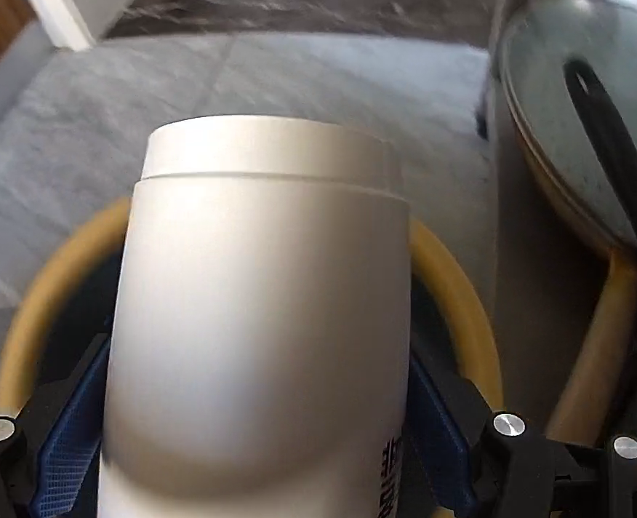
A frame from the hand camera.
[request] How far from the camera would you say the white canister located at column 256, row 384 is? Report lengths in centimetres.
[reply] 8 cm.
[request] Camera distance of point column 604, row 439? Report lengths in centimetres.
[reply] 20 cm.
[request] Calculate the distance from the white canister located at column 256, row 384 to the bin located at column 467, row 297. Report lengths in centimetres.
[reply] 14 cm.
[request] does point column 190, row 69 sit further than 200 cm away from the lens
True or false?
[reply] False.
